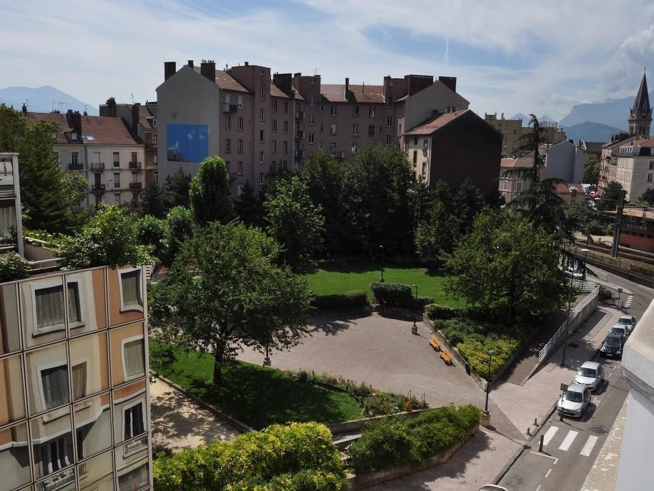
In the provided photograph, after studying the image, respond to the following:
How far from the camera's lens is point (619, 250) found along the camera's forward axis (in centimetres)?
7121

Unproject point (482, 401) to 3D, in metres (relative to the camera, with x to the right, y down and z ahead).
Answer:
(8.72, 8.76, 31.78)

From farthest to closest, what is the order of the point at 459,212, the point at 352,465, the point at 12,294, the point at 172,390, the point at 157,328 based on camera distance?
the point at 459,212, the point at 157,328, the point at 172,390, the point at 352,465, the point at 12,294

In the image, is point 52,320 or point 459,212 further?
point 459,212

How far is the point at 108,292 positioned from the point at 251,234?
19.7 metres

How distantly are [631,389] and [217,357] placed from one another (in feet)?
89.2

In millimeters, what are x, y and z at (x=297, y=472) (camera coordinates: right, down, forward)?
(-1132, 8721, 21661)

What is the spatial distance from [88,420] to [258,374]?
18931 millimetres

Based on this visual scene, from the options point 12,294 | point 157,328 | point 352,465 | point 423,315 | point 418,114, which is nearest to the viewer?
point 12,294

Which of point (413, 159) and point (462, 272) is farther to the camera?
point (413, 159)

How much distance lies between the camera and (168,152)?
213 ft

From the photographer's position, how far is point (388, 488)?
79.6 ft

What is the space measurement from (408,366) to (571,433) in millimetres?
9907

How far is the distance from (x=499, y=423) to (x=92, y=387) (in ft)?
75.3

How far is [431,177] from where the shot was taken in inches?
2498

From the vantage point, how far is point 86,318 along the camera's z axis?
43.6 ft

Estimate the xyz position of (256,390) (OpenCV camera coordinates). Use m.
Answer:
(-3.78, 7.69, 29.98)

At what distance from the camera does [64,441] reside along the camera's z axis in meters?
12.9

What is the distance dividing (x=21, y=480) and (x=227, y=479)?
9104 mm

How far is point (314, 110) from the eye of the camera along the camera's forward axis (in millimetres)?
74985

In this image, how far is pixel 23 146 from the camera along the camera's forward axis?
32.4m

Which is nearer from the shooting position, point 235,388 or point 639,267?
point 235,388

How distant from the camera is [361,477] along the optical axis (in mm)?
23955
